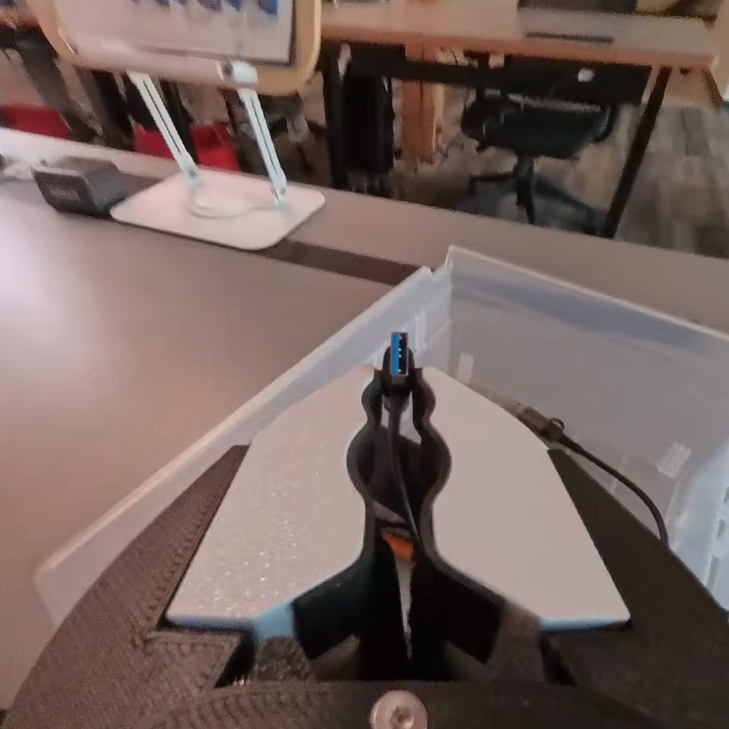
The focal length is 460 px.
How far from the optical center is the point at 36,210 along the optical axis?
0.62 metres

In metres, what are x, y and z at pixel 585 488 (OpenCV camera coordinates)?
(0.042, 0.024, 0.081)

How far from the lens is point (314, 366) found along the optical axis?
235 mm

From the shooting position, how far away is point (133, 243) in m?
0.55

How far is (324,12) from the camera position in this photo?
1.82 metres

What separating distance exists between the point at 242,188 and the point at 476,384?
450 mm

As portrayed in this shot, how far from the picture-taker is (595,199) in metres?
2.39

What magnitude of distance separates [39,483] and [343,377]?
283 mm

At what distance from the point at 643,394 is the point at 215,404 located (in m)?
0.30

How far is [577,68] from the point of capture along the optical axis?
1371 mm

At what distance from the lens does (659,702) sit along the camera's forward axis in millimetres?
49

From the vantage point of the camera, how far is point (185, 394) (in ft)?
1.20

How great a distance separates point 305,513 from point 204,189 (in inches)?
25.54

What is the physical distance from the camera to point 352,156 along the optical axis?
2271mm

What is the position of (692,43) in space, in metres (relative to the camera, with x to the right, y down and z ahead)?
(0.924, -0.881, 1.299)

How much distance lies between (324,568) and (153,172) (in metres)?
0.77

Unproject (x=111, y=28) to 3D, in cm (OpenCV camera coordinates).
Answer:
(-24.3, -32.3, 50.6)

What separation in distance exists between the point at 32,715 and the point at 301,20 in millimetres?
493
